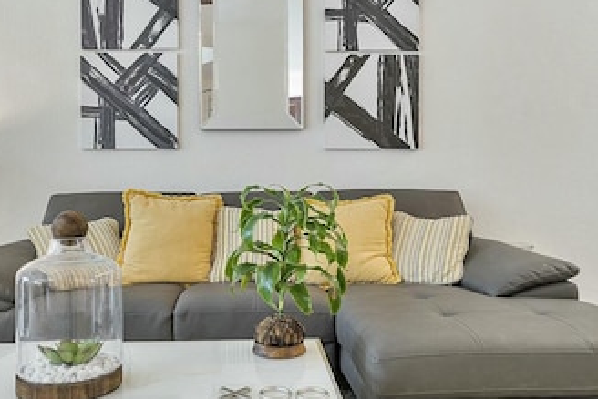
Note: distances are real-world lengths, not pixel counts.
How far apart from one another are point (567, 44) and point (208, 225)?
2.30 m

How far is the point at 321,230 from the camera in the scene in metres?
1.74

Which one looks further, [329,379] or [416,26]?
[416,26]

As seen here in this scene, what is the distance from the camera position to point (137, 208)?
2818mm

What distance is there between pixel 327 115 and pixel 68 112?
4.72ft

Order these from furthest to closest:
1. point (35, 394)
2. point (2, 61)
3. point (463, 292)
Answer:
point (2, 61) → point (463, 292) → point (35, 394)

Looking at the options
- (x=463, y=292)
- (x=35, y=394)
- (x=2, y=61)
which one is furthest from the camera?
(x=2, y=61)

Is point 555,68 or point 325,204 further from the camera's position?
point 555,68

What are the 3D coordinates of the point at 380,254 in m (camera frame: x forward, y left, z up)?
(2.82, -0.37, -0.24)

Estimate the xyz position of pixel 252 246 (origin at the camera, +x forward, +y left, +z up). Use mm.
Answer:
(1701, 130, -129)

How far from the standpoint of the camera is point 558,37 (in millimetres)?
3505

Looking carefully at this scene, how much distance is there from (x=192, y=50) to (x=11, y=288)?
1.61m

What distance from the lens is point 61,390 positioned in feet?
4.51

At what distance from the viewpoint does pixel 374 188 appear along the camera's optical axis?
340 cm

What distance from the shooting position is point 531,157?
3522 mm

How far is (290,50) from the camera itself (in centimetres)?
333

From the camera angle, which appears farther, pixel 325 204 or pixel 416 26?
pixel 416 26

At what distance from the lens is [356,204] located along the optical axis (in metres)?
2.90

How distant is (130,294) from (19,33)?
176 cm

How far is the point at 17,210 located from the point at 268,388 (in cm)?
243

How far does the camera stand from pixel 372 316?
2163mm

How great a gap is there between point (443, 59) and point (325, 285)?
5.17ft

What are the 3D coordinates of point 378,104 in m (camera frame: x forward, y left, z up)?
(3.39, -0.44, 0.53)
